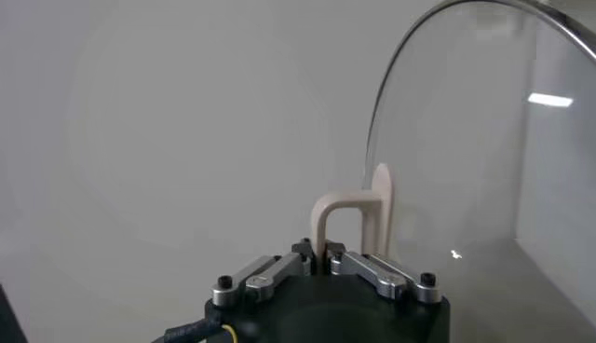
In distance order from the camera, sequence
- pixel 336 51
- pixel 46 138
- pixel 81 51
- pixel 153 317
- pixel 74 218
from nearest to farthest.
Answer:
1. pixel 336 51
2. pixel 81 51
3. pixel 46 138
4. pixel 74 218
5. pixel 153 317

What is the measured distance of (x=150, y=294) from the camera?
852 mm

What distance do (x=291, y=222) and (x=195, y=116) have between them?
32.2cm

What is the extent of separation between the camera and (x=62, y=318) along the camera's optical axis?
0.965m

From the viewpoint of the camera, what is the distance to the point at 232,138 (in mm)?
674

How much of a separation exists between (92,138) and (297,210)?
51.8 centimetres

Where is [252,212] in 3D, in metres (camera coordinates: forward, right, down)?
(0.730, -0.115, 0.092)

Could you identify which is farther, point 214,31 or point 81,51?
point 81,51

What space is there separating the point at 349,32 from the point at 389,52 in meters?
0.083

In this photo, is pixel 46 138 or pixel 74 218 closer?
pixel 46 138

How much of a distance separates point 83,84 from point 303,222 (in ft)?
1.919

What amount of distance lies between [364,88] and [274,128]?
201 mm

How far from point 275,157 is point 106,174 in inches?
17.16

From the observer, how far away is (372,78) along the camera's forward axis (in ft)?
1.905

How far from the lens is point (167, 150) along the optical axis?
706 mm

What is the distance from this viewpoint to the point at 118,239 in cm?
81.3

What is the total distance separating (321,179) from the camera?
66.7 cm

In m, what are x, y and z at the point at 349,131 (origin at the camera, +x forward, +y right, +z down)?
(0.622, 0.099, -0.086)

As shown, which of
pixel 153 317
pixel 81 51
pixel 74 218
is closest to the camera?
pixel 81 51

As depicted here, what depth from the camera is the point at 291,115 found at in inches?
24.93

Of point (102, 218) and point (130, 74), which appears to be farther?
point (102, 218)

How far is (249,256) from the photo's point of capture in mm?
775

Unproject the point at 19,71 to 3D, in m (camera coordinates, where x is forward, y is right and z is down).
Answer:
(0.689, -0.641, -0.234)
